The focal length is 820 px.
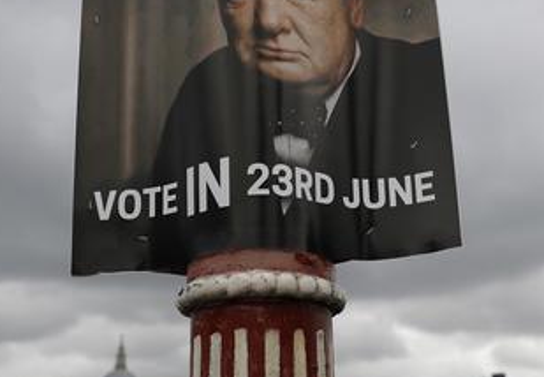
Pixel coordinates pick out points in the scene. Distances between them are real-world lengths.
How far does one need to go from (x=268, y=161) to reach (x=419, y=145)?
106 cm

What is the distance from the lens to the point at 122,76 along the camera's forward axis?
5690mm

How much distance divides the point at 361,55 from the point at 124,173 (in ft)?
5.80

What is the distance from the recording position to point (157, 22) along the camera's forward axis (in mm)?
5725

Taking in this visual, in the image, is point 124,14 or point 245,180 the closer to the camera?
point 245,180

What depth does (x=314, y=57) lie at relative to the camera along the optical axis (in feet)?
17.6

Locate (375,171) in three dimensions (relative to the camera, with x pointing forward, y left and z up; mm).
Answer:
(5215, -662, 109)

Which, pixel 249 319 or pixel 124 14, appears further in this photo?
pixel 124 14

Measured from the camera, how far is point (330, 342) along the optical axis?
16.8ft

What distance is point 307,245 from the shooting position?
4.91 metres

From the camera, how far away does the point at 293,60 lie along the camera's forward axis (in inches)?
209

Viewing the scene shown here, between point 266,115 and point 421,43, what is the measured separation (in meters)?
1.36

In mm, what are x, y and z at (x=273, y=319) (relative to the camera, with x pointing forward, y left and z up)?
(4879, -12, -764)

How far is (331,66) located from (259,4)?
64cm

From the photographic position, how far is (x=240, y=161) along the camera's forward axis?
4959 millimetres

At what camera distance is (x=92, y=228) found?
5.35 meters

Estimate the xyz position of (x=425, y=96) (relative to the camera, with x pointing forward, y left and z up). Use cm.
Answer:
(551, -104, 63)

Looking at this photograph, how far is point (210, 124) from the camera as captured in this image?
516cm

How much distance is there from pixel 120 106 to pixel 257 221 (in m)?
1.42

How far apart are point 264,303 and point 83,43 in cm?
234

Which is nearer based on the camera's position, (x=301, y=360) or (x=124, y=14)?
(x=301, y=360)
